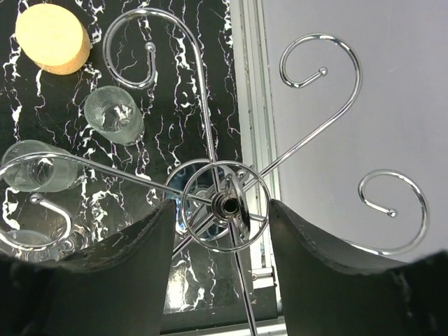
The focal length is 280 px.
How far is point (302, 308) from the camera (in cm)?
8.8
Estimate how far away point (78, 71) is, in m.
0.48
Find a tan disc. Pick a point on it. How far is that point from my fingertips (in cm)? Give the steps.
Where the fingertips would meet: pixel (223, 206), depth ≈ 14.9 cm
Tan disc: pixel (50, 34), depth ≈ 44.4 cm
Forward = object depth − fingertip depth = 44.4 − 14.9 = 29.5 cm
Right of the fingertips ≈ -28.7 cm
Down from the fingertips ≈ -24.3 cm
Distance = √(forward² + right² + down²) = √(29.5² + (-28.7)² + (-24.3)²) = 47.8 cm
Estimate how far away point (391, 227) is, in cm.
25.6
